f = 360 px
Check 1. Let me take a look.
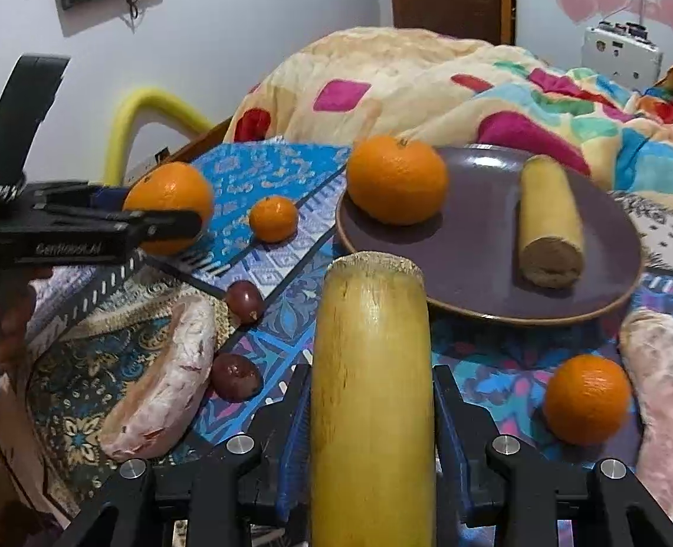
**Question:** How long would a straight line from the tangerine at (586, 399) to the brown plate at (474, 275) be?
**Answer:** Roughly 9.5 centimeters in a straight line.

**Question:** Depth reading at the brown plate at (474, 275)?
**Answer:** I'd estimate 18.4 centimeters.

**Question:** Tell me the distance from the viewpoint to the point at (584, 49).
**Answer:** Close to 109.5 centimeters.

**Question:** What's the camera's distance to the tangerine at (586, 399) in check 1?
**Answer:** It's about 10.1 centimeters away.

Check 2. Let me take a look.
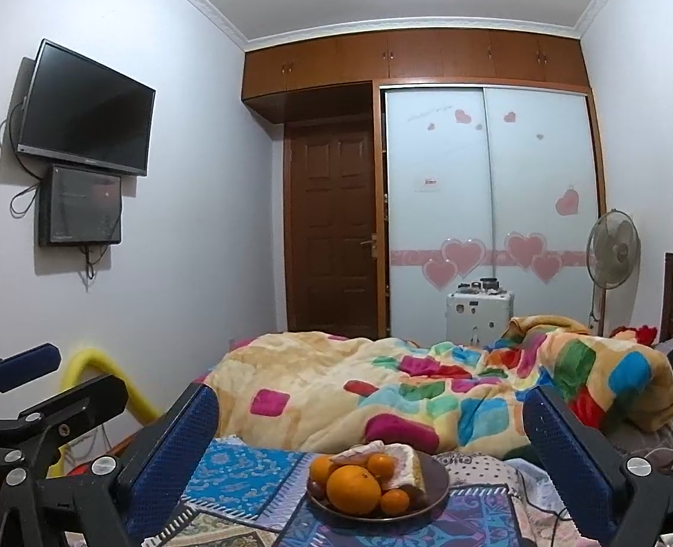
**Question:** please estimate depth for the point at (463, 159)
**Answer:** 219.2 centimeters, roughly.

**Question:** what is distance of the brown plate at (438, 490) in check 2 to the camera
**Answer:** Around 40.2 centimeters.

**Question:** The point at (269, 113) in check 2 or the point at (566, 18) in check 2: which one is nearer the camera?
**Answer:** The nearer one is the point at (566, 18) in check 2.

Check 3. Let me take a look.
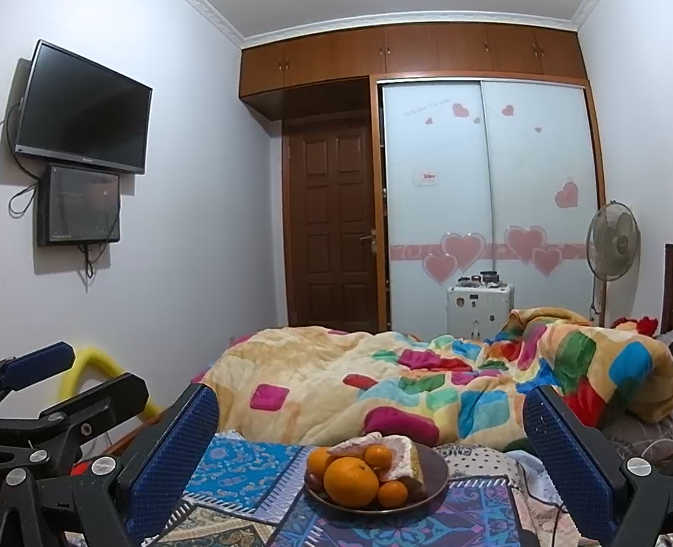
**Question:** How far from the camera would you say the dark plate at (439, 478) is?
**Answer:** Around 40.8 centimeters.

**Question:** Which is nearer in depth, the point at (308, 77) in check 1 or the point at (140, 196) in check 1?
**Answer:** That's the point at (140, 196) in check 1.

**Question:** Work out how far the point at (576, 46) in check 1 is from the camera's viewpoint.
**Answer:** The camera is 130.5 centimeters from the point at (576, 46) in check 1.

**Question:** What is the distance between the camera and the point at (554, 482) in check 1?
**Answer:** Looks like 5.6 centimeters.

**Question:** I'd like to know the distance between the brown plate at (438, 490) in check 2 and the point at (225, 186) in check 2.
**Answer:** roughly 234.2 centimeters

